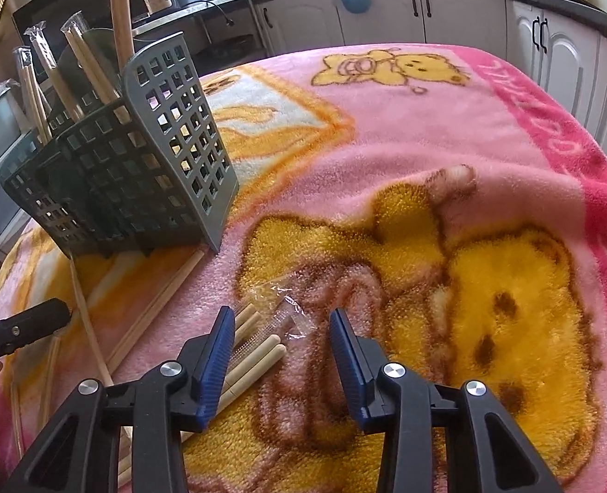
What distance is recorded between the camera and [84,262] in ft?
0.65

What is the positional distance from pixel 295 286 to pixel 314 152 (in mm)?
118

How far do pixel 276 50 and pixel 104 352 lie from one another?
162.7 cm

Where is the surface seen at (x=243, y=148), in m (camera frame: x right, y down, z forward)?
(-0.053, -0.087, 0.239)

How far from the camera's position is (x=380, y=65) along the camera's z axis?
326 millimetres

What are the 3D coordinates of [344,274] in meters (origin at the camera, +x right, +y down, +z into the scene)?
(0.020, 0.014, 0.141)

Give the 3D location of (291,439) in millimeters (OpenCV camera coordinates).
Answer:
(-3, 78, 96)

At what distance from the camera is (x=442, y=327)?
0.370ft

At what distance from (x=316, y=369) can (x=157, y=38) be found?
1602 millimetres

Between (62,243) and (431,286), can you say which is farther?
(62,243)

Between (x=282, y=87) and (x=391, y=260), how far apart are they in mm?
292

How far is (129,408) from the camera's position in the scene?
6.0cm

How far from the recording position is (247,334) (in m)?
0.13

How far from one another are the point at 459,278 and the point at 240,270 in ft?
0.38

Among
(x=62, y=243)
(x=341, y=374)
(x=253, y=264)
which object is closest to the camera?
(x=341, y=374)

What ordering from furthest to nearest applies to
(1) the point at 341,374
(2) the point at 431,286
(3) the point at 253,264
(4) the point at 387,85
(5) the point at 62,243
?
(4) the point at 387,85 > (5) the point at 62,243 > (3) the point at 253,264 > (2) the point at 431,286 > (1) the point at 341,374

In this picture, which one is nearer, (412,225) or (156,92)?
(156,92)

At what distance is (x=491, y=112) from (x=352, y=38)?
1.26 meters

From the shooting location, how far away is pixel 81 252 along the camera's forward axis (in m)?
0.20

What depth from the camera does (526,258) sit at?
0.12m

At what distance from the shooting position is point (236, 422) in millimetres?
104

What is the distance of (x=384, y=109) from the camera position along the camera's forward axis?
0.24 metres

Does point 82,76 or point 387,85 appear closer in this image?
point 82,76
